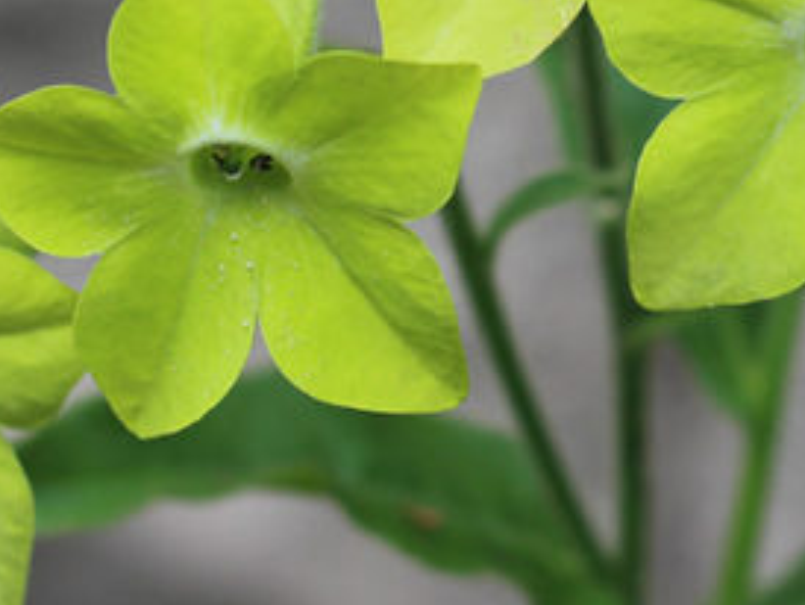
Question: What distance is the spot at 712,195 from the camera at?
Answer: 23.2 cm.

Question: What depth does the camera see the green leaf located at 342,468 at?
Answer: 30.1 cm.

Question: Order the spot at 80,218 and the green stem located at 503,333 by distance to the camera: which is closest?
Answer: The spot at 80,218.

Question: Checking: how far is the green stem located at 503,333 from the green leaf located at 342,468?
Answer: 2.7 cm.

